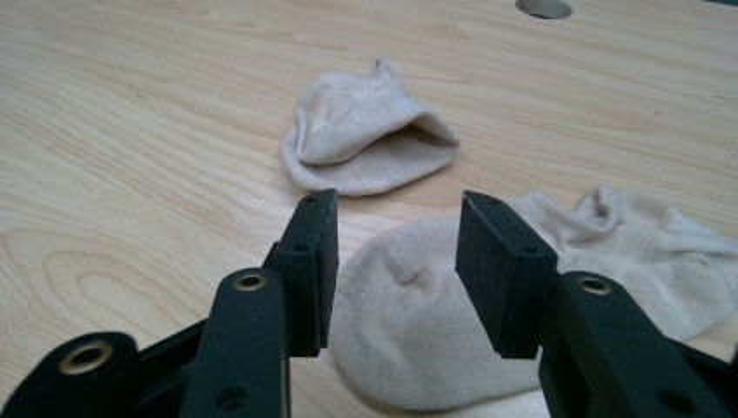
Depth reading at point (47, 307)? Answer in millimetres.
Around 153 millimetres.
Tell me how far it is between the flat sock @ (436, 305) and point (169, 349). Answer in millimetres.
They're about 111 millimetres apart.
Point (646, 359) or the flat sock @ (436, 305), which one's closer?
Point (646, 359), it seems.
